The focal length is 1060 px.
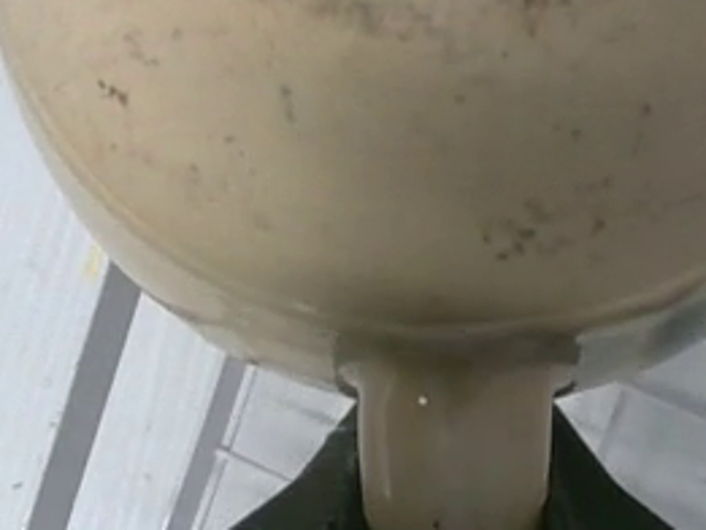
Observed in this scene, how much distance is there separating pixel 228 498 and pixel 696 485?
128 millimetres

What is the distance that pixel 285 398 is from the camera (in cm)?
29.2

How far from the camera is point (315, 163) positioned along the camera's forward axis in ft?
0.298

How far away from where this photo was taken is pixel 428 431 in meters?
0.101

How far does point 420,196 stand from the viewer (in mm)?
89

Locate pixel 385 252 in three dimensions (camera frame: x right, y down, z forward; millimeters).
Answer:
(3, -1, 92)

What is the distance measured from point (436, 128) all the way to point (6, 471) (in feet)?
0.885

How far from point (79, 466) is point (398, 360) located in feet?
0.772

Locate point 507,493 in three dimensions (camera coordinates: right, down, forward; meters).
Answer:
(0.015, 0.023, 0.103)

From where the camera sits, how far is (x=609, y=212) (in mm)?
88

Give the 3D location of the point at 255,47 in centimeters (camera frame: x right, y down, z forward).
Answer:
(-0.8, -1.8, 9.0)

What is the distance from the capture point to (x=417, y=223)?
3.56 inches

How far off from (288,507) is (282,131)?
1.44 inches

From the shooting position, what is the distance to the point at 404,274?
0.305 ft

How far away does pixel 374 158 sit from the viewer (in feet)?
0.293

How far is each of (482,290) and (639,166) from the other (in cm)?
1.7

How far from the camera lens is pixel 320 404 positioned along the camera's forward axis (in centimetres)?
28.9
